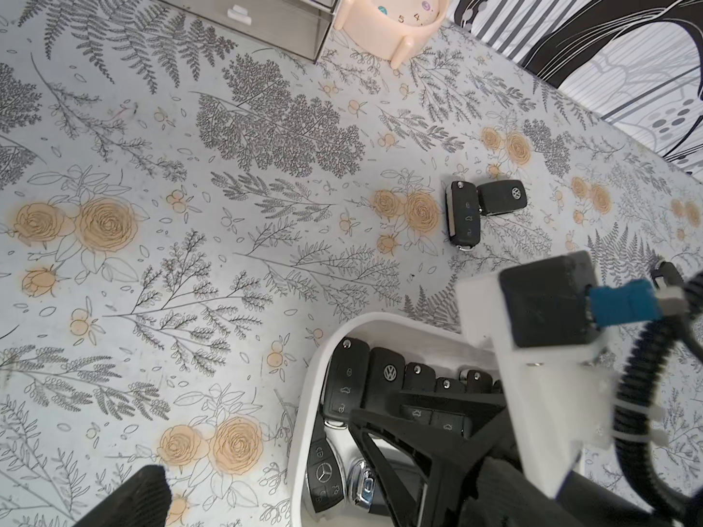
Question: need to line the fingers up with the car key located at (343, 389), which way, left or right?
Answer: Right

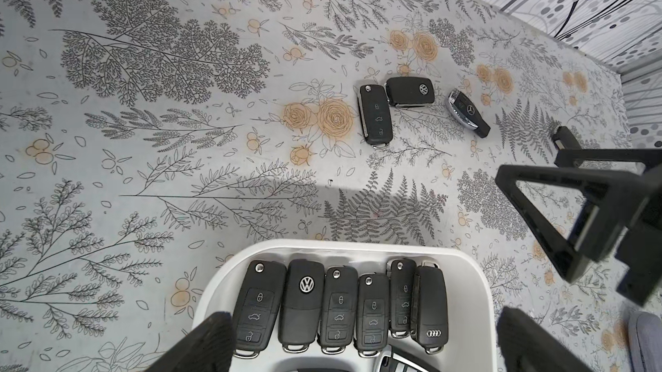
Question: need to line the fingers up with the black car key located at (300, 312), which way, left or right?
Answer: Left

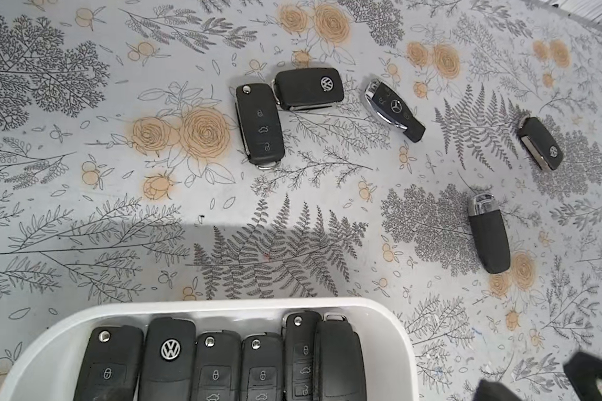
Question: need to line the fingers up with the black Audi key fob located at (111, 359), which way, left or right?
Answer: Left

